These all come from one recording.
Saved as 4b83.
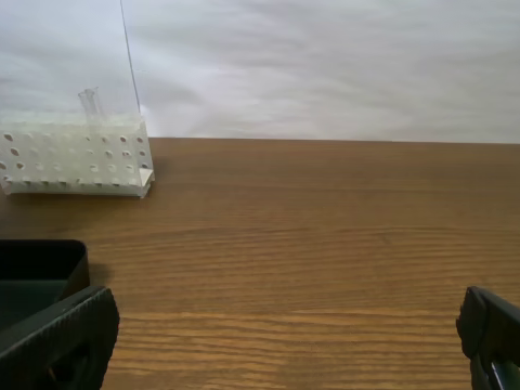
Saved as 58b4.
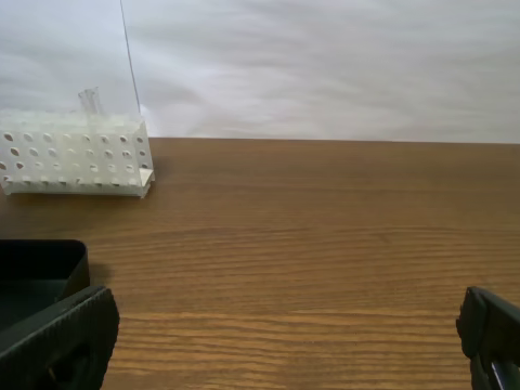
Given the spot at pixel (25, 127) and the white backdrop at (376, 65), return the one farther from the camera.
The white backdrop at (376, 65) is further away.
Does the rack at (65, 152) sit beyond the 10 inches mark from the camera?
Yes.
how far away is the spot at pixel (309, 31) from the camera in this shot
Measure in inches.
About 21 inches from the camera.
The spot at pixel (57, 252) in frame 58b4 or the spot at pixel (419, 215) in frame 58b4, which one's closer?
The spot at pixel (57, 252) in frame 58b4, I think.
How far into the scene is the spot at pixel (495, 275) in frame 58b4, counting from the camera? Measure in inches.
I'd say 14 inches.
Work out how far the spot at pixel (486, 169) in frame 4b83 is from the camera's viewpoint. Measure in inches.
I'd say 21 inches.
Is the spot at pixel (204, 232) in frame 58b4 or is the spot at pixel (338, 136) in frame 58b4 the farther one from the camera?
It's the spot at pixel (338, 136) in frame 58b4.
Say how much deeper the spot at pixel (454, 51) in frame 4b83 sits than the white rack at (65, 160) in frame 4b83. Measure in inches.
Approximately 4 inches.
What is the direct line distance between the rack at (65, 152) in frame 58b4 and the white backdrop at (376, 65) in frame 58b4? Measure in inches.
I get 19 inches.
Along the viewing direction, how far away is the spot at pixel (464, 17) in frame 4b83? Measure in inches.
Roughly 21 inches from the viewpoint.
